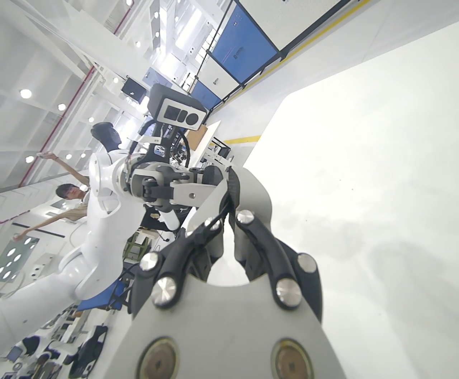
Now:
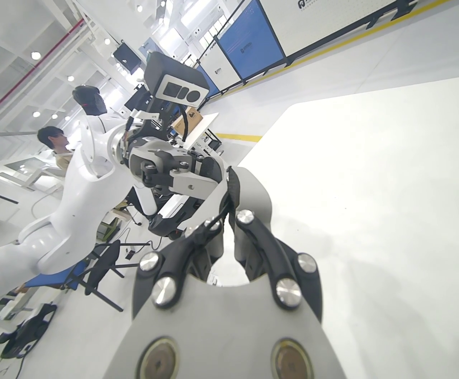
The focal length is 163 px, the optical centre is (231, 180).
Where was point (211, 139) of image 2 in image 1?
[220, 147]
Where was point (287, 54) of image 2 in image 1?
[279, 48]
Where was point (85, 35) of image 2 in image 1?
[97, 79]
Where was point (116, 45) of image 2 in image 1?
[123, 81]
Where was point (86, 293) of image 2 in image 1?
[129, 311]
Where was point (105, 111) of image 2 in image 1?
[120, 141]
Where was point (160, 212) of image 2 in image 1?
[182, 226]
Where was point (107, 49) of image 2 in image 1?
[116, 87]
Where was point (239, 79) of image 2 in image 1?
[237, 84]
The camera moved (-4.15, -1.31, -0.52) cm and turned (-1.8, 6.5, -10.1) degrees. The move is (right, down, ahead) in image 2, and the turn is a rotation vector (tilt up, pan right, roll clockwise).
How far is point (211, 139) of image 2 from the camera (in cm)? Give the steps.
Same point in image 1: (220, 147)
Lens distortion: small
Corrected for the turn = (220, 147) rotated by (1.8, -6.5, 10.1) degrees = (208, 138)
Parallax in x = 208 − 211 = -3 px, too small to triangulate
Estimated depth ≈ 274.7 cm
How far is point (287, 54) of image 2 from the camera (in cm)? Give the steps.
Same point in image 1: (279, 48)
Lens distortion: small
Corrected for the turn = (279, 48) rotated by (1.8, -6.5, 10.1) degrees = (283, 53)
Parallax in x = 283 − 287 = -4 px, too small to triangulate
Estimated depth ≈ 256.2 cm
